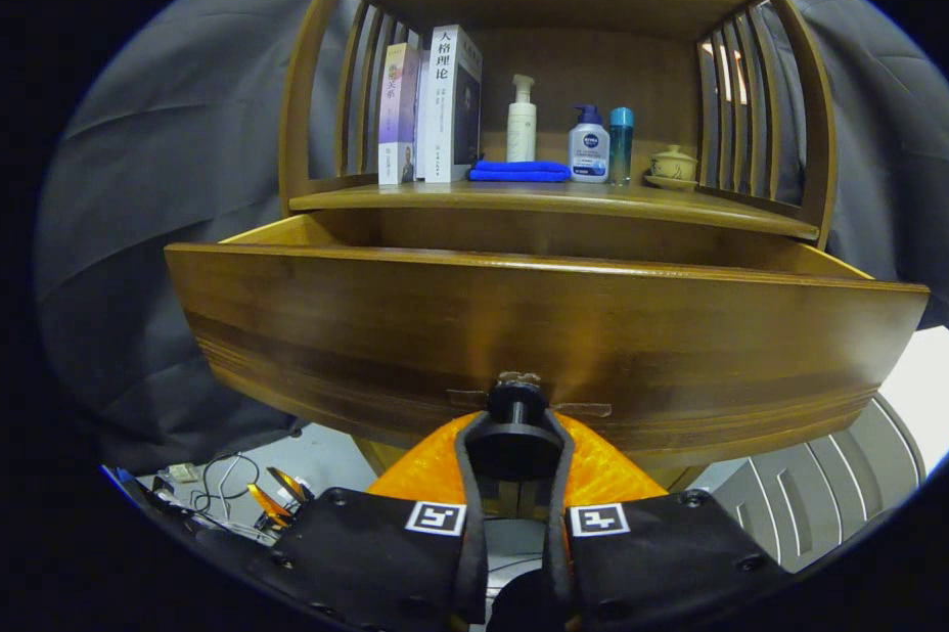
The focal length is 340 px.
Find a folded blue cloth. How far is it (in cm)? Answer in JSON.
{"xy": [518, 171], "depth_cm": 41.8}
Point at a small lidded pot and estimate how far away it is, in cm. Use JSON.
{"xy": [673, 165], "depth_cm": 44.5}
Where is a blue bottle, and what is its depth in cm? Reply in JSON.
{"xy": [621, 144], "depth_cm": 44.6}
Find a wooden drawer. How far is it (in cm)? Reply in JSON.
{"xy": [536, 332], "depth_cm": 12.1}
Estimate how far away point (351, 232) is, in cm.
35.1
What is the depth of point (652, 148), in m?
0.521
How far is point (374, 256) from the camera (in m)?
0.116
